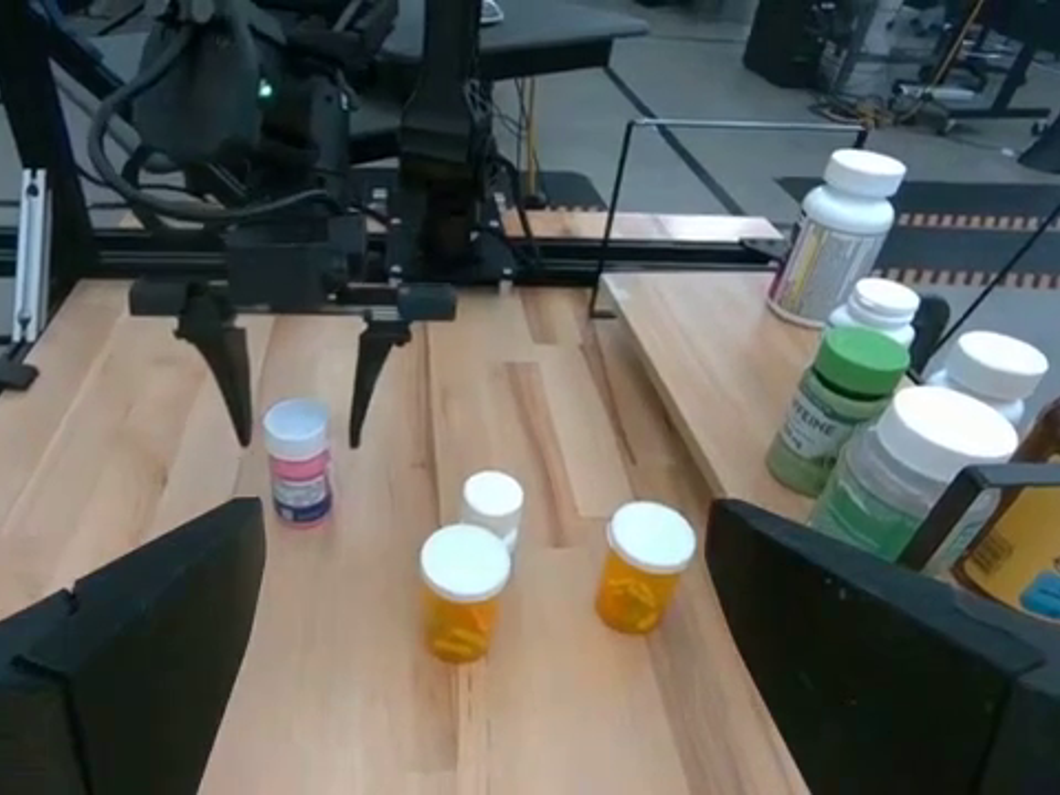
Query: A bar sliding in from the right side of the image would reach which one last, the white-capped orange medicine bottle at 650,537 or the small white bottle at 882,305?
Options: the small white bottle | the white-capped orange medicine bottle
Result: the white-capped orange medicine bottle
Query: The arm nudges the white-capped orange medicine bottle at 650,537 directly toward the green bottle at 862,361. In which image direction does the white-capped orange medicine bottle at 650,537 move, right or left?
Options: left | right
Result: right
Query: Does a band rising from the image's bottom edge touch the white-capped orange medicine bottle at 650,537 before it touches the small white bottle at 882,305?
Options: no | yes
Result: yes
